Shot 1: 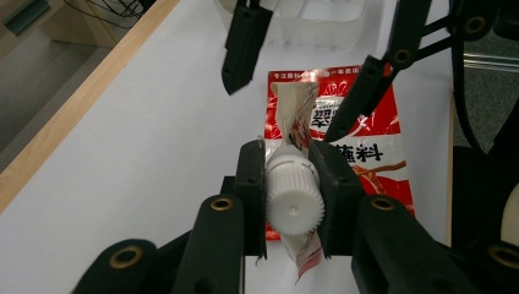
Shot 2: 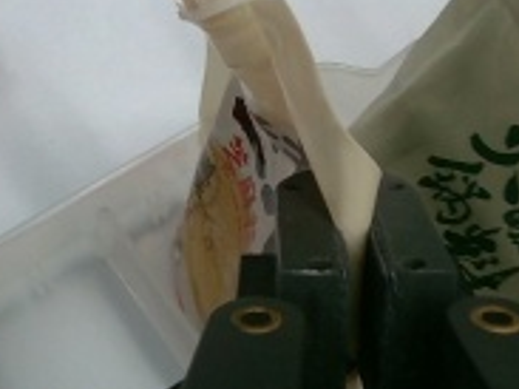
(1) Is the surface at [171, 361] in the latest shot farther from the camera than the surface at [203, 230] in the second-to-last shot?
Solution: Yes
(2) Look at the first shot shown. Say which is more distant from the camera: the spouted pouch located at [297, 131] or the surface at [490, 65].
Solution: The surface at [490, 65]
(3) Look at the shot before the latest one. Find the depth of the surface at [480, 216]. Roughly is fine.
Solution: 0.28 m
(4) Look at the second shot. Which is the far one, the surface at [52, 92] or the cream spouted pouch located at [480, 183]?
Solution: The surface at [52, 92]
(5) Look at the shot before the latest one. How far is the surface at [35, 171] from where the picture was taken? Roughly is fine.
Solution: 0.39 m
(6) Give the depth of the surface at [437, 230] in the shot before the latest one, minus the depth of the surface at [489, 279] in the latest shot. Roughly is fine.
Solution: 0.06 m
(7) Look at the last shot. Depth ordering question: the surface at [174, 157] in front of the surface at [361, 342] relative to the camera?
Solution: No
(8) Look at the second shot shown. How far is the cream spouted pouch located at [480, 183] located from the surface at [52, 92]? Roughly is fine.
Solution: 0.17 m
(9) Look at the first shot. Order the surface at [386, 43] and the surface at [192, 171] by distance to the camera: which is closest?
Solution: The surface at [192, 171]
